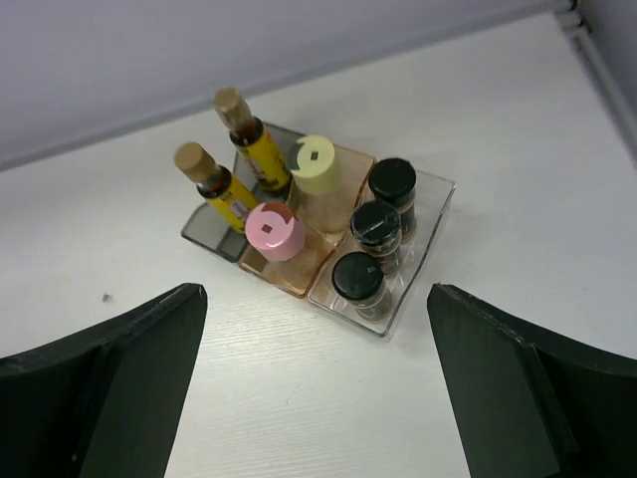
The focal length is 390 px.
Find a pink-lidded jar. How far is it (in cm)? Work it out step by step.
Pixel: (293, 246)
Edge pixels: (268, 261), (301, 222)
Span in pixels = √((301 - 268)² + (261 - 222)²) = 51 px
Physical span ≈ 4.5 cm
Depth = focal length · physical span / span in pixels = 390 · 4.5 / 51 = 34.4 cm
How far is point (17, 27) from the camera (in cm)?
46.0
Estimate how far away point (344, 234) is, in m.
0.396
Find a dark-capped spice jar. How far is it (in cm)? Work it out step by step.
Pixel: (359, 283)
Edge pixels: (343, 297), (383, 277)
Span in pixels = √((383 - 343)² + (297 - 277)²) = 45 px
Physical span ≈ 3.5 cm
Depth = focal length · physical span / span in pixels = 390 · 3.5 / 45 = 30.3 cm
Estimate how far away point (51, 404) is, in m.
0.066
